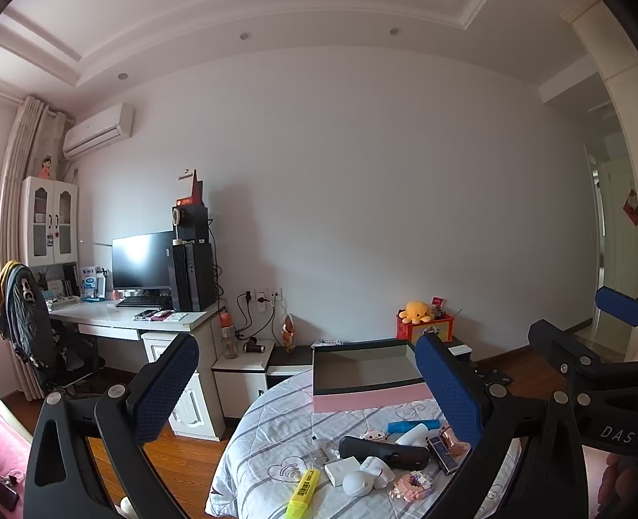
Query: Please report the distance between the lens and the spot at pixel [233, 457].
Result: about 35 cm
Query: how far away is the spot at pixel [193, 222] from the camera in this shot
Result: about 131 cm
Query: The spot at pixel [86, 187] is how far from the camera?
Result: about 155 cm
Query: Could you estimate how far the spot at pixel [177, 237] is from the camera?
Result: about 129 cm
